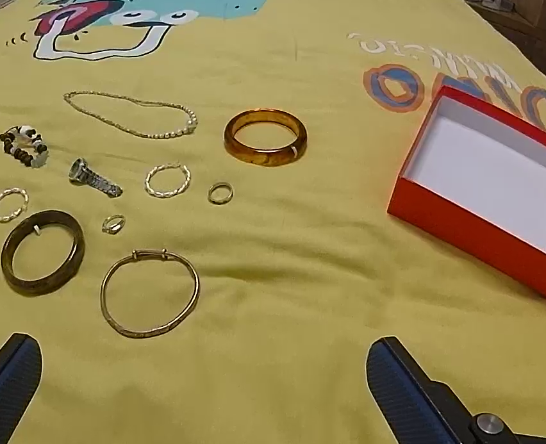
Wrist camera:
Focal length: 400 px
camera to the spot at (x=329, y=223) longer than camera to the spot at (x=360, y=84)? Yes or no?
No.
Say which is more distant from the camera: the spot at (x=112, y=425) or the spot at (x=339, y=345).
spot at (x=339, y=345)
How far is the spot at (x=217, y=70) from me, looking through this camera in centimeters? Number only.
45.4
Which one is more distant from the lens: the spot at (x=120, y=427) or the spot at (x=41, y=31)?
spot at (x=41, y=31)
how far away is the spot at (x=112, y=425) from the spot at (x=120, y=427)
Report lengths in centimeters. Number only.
0.5
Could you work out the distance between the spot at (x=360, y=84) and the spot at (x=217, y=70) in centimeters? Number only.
17.5
